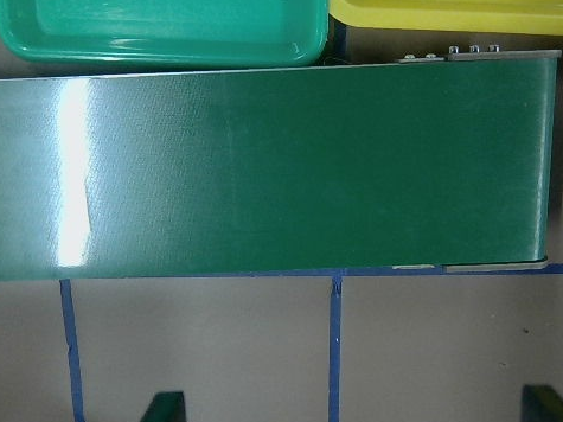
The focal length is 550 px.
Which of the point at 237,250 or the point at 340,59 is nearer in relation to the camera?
the point at 237,250

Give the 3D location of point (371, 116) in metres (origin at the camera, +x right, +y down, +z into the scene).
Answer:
(0.064, -0.067, 0.388)

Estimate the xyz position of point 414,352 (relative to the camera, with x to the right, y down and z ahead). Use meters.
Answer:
(0.123, 0.132, 0.509)

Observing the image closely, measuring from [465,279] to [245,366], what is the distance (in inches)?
8.56

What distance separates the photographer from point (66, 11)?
0.441m

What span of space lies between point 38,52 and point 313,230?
0.823 feet

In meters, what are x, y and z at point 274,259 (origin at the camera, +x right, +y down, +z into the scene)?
(-0.005, 0.036, 0.415)

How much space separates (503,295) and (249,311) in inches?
9.06

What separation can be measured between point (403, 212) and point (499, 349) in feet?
0.651

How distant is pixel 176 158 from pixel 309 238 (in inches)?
4.48

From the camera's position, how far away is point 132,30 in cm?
44.2

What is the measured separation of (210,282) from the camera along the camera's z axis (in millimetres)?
500

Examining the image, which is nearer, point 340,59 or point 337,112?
point 337,112

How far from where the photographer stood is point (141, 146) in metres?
0.400

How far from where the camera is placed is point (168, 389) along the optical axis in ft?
1.740

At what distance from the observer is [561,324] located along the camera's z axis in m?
0.496

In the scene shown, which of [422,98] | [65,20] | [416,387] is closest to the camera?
[422,98]

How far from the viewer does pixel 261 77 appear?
0.385 m

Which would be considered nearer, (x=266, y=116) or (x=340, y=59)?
(x=266, y=116)

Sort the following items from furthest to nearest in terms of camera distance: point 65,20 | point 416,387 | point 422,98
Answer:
point 416,387 > point 65,20 > point 422,98

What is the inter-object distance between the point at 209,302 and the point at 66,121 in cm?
20.1

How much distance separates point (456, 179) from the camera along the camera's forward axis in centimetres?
39.5

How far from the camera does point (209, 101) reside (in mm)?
391
